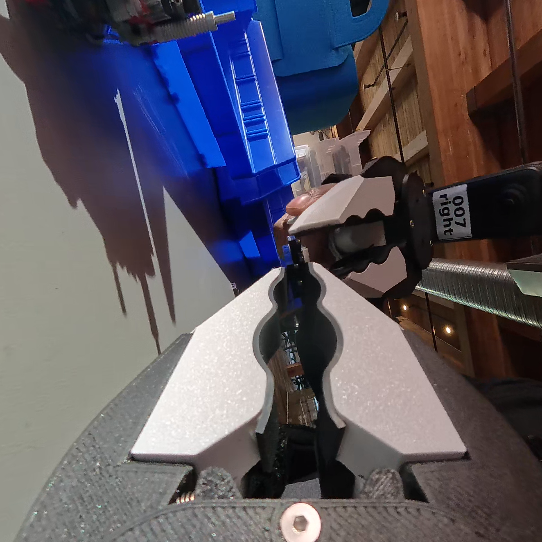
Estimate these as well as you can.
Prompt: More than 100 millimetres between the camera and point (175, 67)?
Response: Yes.

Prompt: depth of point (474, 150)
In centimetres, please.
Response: Its depth is about 362.7 centimetres.

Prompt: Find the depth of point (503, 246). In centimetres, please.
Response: 355.4 centimetres or so.

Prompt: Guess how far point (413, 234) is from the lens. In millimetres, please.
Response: 233 millimetres.

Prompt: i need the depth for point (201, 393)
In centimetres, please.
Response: Depth: 7.6 centimetres.

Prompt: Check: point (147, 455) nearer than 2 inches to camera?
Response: No.

